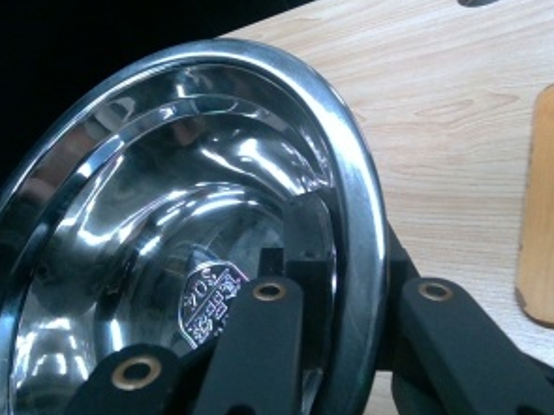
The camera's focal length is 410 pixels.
the spot at (483, 94) depth (from camera)	25.0 cm
the spot at (483, 94) distance from the spot at (466, 250)	11.2 cm
the spot at (299, 29) to the spot at (553, 260) straight line	37.2 cm
